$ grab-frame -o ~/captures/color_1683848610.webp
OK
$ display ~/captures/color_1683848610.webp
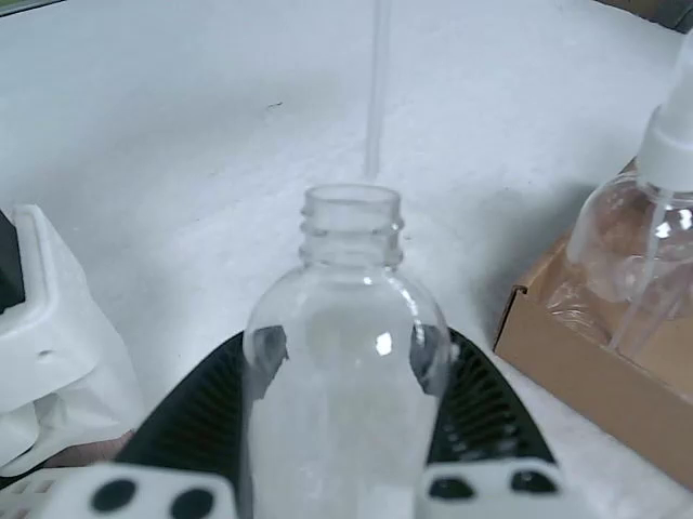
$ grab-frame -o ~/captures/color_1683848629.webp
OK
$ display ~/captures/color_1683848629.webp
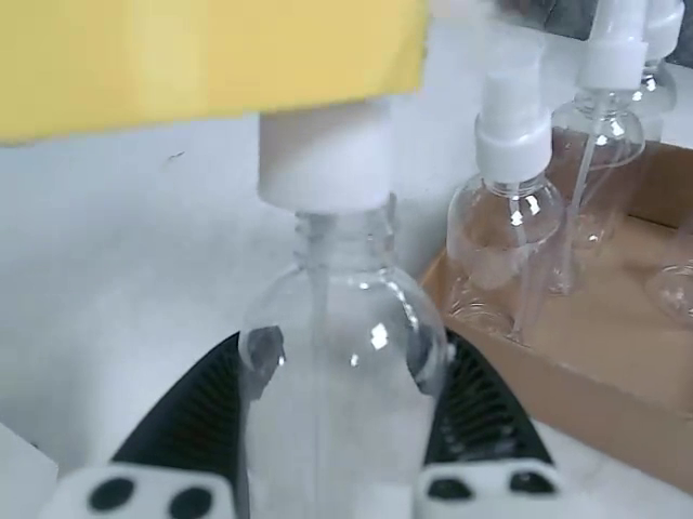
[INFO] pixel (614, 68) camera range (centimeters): 18.0
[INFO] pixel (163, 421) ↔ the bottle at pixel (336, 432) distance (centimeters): 3.3
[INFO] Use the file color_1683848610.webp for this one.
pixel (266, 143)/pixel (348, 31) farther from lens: pixel (348, 31)
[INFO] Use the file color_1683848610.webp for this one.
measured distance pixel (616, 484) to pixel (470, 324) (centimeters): 8.6
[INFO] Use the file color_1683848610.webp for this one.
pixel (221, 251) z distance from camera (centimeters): 26.8
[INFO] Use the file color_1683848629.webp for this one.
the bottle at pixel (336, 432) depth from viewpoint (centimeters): 9.9
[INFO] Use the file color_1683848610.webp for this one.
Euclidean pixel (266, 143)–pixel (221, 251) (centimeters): 9.6
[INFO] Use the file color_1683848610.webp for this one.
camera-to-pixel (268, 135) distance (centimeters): 33.3
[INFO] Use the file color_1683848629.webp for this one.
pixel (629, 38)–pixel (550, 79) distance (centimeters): 26.7
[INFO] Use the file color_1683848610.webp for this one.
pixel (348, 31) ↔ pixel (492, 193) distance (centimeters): 22.2
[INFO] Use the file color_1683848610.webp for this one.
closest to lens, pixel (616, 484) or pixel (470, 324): pixel (616, 484)
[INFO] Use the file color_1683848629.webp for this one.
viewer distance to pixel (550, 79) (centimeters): 42.2
